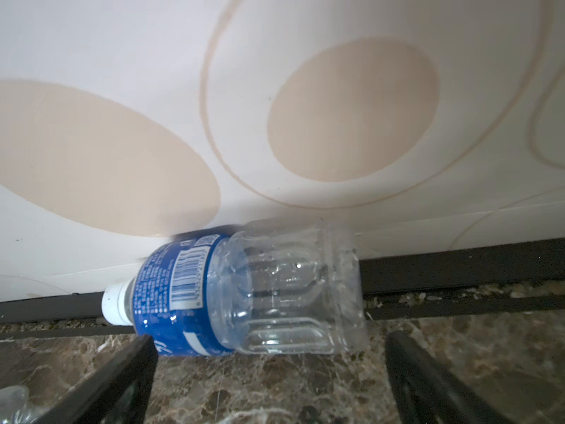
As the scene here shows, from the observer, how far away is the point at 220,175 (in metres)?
0.10

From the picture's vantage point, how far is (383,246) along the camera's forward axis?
162mm

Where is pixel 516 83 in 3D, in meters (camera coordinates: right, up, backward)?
(0.069, 0.035, -0.073)

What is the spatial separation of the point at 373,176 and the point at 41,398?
0.28m

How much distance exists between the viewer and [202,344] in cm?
11.8

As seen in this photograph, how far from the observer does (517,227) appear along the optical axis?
14.3 centimetres

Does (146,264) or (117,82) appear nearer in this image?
(117,82)

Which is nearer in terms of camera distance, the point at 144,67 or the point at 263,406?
the point at 144,67

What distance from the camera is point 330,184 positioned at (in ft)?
0.37

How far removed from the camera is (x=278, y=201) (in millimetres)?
124

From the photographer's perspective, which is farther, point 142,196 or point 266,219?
point 266,219

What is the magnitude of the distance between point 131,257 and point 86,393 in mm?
131

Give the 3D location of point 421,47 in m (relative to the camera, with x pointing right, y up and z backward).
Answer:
(0.036, 0.040, -0.063)

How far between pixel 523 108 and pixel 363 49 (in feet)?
0.20

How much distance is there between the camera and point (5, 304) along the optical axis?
25.0 cm

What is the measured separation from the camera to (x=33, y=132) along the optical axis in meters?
0.08

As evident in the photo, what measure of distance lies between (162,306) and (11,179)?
0.289ft

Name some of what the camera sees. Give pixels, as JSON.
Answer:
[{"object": "bottle", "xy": [250, 294]}]
